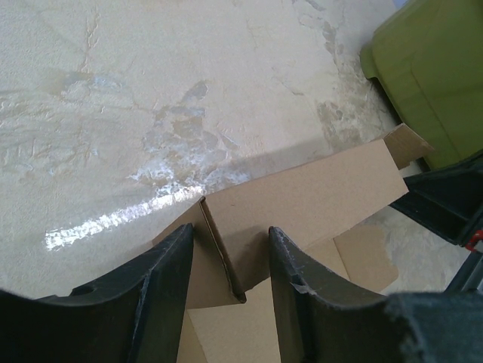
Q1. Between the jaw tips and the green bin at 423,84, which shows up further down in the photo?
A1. the jaw tips

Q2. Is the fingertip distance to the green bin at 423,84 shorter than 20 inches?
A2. yes

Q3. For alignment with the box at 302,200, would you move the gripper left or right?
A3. right

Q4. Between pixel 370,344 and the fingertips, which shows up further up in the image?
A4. the fingertips

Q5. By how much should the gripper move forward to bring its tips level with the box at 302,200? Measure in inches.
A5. 1.0 inches

